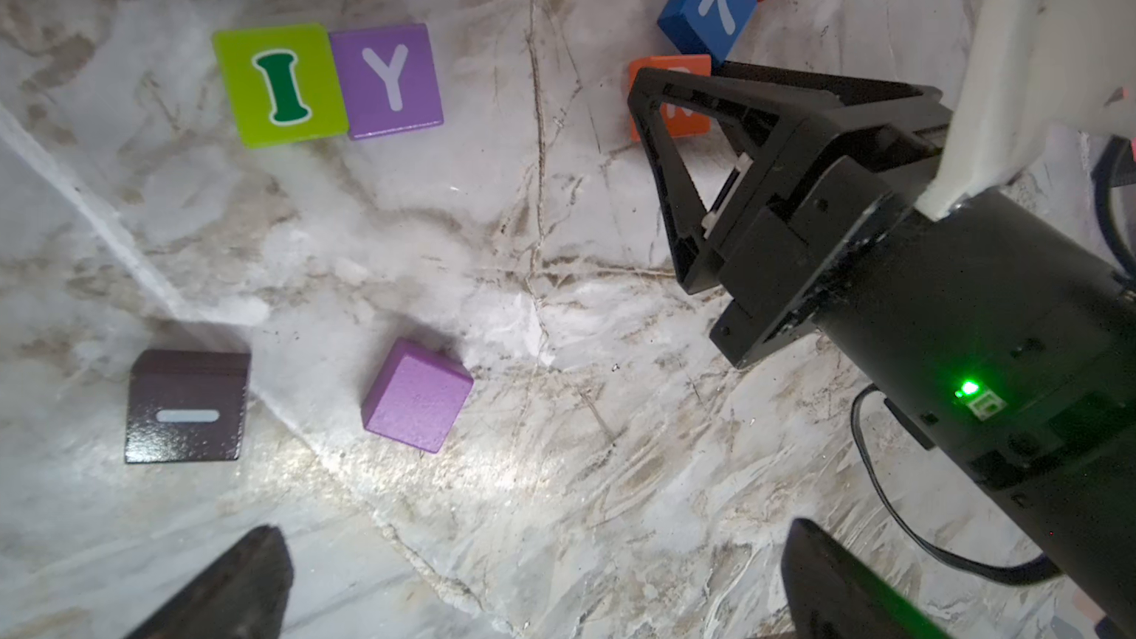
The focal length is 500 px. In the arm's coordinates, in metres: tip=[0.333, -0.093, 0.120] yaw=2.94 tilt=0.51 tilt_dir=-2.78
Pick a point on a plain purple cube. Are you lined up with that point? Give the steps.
Plain purple cube: pixel (423, 386)
Where the gripper would land: (424, 368)
Offset right in the image ≈ -0.001 m
Offset up in the image ≈ -0.006 m
Image right, in the arm's axes = (cos(yaw), sin(yaw)) = (cos(2.94), sin(2.94)) = (-0.980, 0.200)
Image up, in the arm's axes = (-sin(yaw), cos(yaw)) = (-0.200, -0.980)
Move = offset right · image right + offset up · image up = -0.001 · (-0.980, 0.200) + (-0.006) · (-0.200, -0.980) = (0.002, 0.006) m
Target = tip + move = (0.333, -0.093) + (0.002, 0.006) = (0.335, -0.087) m
Length of the move = √(0.002² + 0.006²) = 0.006 m
Lined up (within 0.02 m)? 0.006 < 0.02, so yes
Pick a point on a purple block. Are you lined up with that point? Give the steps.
Purple block: pixel (384, 57)
Where the gripper would land: (424, 368)
Offset right in the image ≈ -0.008 m
Offset up in the image ≈ 0.096 m
Image right, in the arm's axes = (cos(yaw), sin(yaw)) = (cos(2.94), sin(2.94)) = (-0.980, 0.200)
Image up, in the arm's axes = (-sin(yaw), cos(yaw)) = (-0.200, -0.980)
Move = offset right · image right + offset up · image up = -0.008 · (-0.980, 0.200) + 0.096 · (-0.200, -0.980) = (-0.011, -0.096) m
Target = tip + move = (0.333, -0.093) + (-0.011, -0.096) = (0.322, -0.189) m
Length of the move = √((-0.011)² + (-0.096)²) = 0.097 m
Lined up (within 0.02 m)? 0.097 ≥ 0.02, so no
